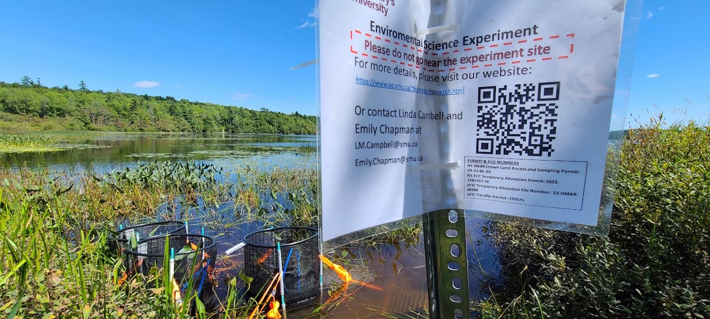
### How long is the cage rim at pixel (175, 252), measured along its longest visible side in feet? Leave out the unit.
1.6

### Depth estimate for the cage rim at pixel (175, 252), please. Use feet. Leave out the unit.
6.9

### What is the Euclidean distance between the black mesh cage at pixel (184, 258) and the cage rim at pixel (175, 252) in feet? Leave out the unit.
0.5

